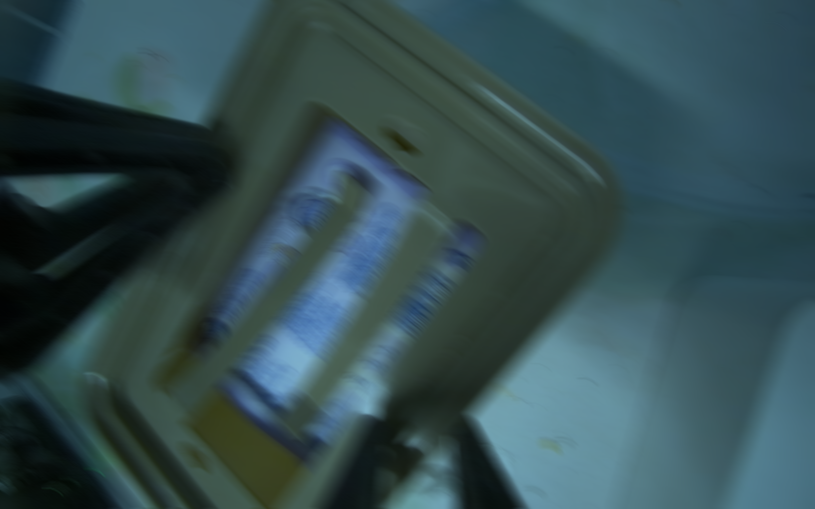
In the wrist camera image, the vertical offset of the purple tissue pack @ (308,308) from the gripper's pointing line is 22mm up.
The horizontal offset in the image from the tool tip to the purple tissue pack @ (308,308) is 42mm to the left.
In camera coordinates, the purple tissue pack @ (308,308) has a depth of 114mm.
